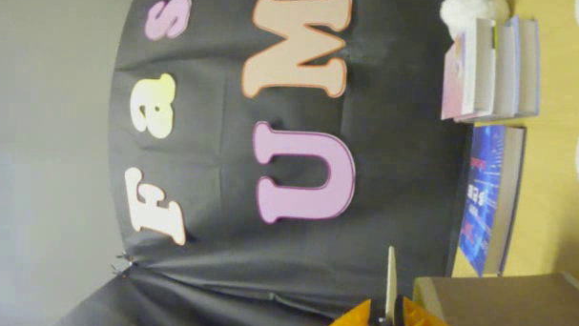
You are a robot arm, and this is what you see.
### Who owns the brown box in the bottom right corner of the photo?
The owner of the brown box cannot be determined from the photo.

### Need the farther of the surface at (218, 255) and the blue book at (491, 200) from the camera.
the surface at (218, 255)

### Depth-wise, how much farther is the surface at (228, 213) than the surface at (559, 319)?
approximately 35.0 inches

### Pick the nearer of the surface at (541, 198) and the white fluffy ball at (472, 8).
the surface at (541, 198)

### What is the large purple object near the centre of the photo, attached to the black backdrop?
It is a cut-out of the letter U.

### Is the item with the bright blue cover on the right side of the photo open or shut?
Shut

